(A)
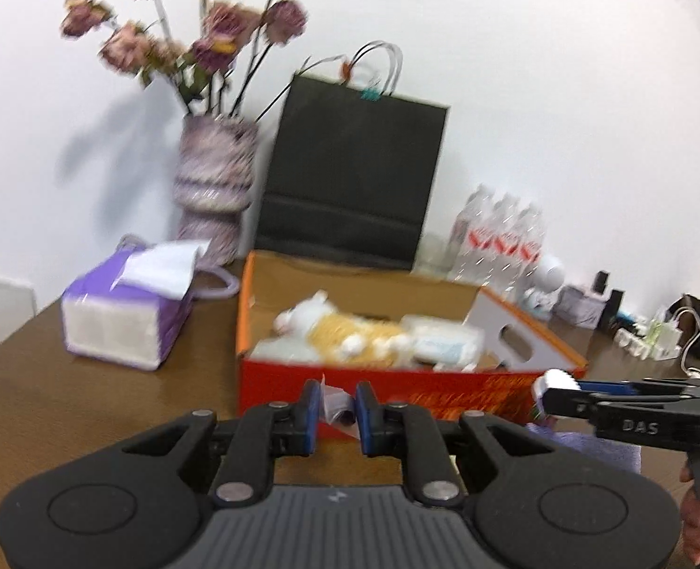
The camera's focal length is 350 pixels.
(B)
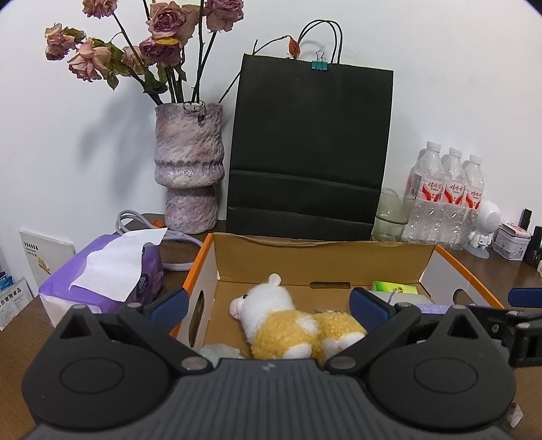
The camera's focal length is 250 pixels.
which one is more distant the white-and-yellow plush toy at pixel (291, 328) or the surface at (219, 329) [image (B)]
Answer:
the surface at (219, 329)
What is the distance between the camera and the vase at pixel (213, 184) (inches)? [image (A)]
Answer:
19.0 in
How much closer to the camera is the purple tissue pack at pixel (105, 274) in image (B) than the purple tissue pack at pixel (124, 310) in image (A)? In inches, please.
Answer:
1.6 in
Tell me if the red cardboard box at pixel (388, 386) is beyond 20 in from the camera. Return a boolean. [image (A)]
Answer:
false
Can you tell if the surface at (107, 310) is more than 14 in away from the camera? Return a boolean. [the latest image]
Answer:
false
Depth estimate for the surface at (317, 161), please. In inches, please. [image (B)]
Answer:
15.6 in
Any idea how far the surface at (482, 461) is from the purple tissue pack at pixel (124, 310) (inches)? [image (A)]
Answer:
10.9 in
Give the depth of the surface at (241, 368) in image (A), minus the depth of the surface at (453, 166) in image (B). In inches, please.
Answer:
-9.0 in
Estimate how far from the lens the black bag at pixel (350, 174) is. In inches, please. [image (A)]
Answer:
20.5 in
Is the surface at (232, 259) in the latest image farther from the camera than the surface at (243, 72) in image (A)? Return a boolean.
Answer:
false
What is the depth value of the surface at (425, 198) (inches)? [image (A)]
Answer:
20.9 in
